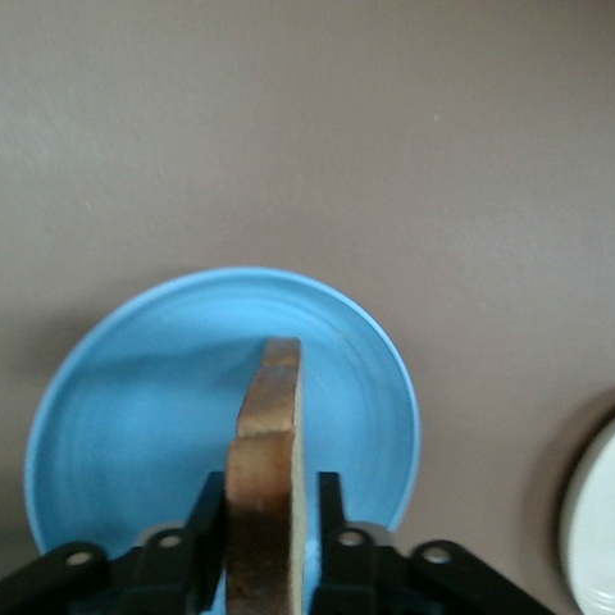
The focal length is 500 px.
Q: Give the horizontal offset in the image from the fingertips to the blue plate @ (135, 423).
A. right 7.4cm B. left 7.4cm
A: B
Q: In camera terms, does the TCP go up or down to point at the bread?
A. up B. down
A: A
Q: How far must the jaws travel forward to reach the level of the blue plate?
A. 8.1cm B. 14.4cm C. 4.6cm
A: A
